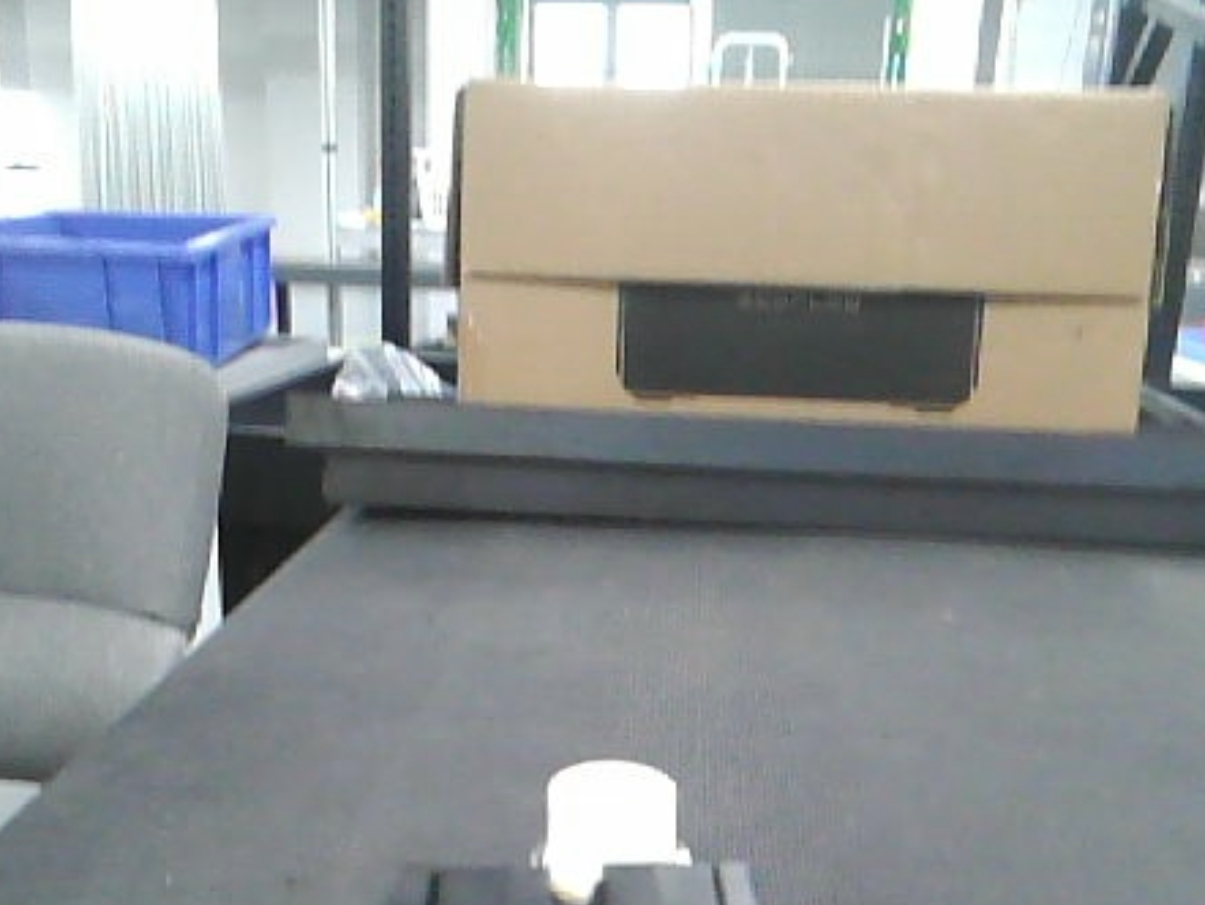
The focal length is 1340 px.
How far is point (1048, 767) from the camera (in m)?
0.570
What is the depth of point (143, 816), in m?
0.514
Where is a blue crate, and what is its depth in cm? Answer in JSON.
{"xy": [113, 273], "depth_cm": 162.3}
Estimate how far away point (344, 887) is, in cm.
46.3
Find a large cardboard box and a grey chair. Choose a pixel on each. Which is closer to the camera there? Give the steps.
Large cardboard box: at (800, 249), depth ≈ 104.8 cm
Grey chair: at (66, 522), depth ≈ 132.6 cm
Depths: 104.8 < 132.6
Answer: large cardboard box
